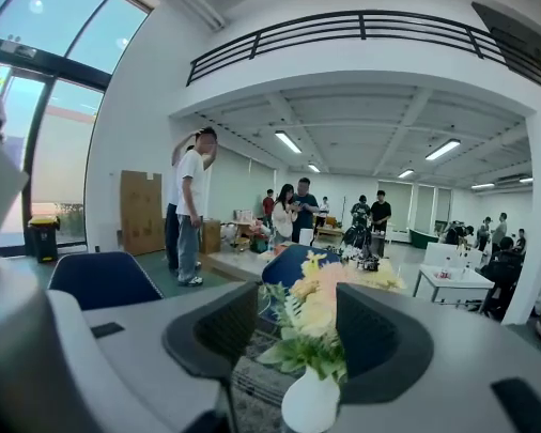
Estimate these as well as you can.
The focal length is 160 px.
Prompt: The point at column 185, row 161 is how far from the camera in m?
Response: 1.50 m.

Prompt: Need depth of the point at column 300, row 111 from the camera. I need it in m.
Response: 2.49 m.

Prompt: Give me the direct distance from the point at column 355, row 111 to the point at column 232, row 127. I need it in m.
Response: 2.77 m.

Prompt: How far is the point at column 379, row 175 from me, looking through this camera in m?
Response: 4.76 m.

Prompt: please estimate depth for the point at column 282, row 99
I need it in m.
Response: 2.15 m.

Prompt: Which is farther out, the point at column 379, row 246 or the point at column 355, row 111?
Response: The point at column 379, row 246.

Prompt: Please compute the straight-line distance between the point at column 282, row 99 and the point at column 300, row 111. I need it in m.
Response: 0.50 m.

